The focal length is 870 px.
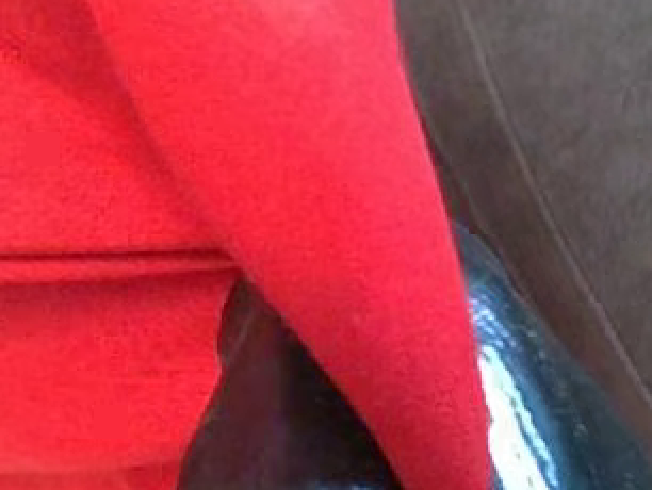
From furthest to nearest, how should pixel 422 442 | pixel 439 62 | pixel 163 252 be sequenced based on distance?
pixel 439 62 → pixel 163 252 → pixel 422 442

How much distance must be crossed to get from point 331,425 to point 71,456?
2.52 inches

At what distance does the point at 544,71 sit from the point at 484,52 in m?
0.025

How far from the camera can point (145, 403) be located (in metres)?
0.103

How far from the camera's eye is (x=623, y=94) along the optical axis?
11.56 inches

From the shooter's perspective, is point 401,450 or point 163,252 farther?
point 163,252

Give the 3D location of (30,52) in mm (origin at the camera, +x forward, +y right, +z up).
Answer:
(83, -30, 19)

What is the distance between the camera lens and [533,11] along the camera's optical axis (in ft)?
1.020

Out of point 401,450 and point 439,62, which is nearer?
point 401,450

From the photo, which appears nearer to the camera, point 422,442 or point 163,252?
point 422,442

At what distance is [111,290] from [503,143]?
0.248 m

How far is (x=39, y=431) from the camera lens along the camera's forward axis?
108 millimetres

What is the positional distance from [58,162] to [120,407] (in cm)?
3.4

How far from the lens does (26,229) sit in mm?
87

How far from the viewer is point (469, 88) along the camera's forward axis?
329mm

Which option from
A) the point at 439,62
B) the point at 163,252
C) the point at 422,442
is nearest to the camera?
the point at 422,442

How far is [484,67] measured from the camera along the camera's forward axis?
1.058ft

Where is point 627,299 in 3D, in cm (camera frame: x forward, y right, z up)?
(30.0, 10.2, -1.9)

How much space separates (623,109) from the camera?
293 mm

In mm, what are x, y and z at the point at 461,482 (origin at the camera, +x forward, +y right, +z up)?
(56, 9, -16)

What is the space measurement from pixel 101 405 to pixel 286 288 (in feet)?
0.179

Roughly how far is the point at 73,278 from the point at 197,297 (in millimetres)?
14

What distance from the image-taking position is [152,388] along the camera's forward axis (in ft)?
0.337
